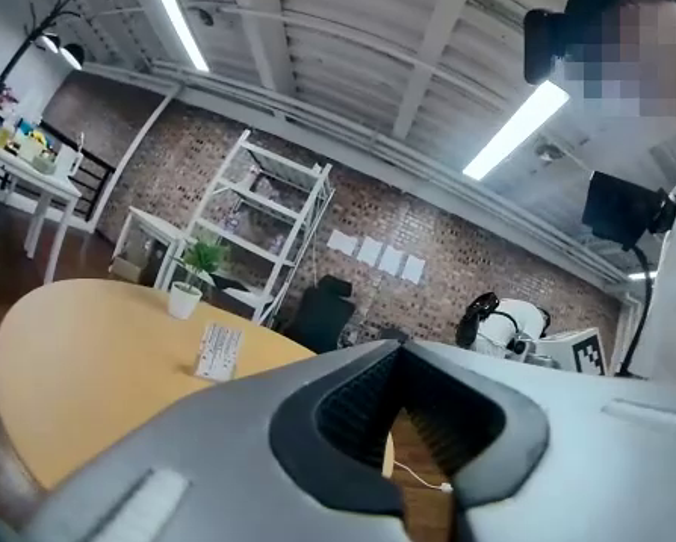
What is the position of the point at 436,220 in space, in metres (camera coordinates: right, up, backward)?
(1.302, 0.665, -2.807)

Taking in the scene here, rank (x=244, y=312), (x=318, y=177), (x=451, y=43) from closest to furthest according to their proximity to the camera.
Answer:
(x=451, y=43), (x=318, y=177), (x=244, y=312)

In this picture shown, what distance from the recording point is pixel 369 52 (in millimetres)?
1620

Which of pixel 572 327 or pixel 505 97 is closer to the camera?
pixel 505 97

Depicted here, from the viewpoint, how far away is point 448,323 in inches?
108.26

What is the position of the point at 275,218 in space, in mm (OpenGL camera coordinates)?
(-783, 628, -2849)

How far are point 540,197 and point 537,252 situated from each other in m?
1.175

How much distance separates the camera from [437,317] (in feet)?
9.067

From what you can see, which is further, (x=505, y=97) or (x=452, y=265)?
(x=452, y=265)

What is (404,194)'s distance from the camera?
2840 mm

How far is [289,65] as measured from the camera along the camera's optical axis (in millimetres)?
2188

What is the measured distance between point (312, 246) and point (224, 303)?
124.2 cm

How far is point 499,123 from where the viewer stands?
1588mm

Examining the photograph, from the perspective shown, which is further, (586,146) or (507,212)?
(507,212)

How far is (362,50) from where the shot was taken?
164.1cm

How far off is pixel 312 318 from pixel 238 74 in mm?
3664

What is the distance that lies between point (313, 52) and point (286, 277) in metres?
2.616

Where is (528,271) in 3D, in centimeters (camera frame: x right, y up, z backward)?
(280.0, -11.8, -268.5)

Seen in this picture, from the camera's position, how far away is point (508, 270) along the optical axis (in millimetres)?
2716

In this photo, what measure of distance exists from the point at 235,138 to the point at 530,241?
4700mm

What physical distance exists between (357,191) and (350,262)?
3.053 feet

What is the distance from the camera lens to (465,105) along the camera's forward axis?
1.640 metres

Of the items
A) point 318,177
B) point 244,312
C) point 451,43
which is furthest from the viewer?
point 244,312
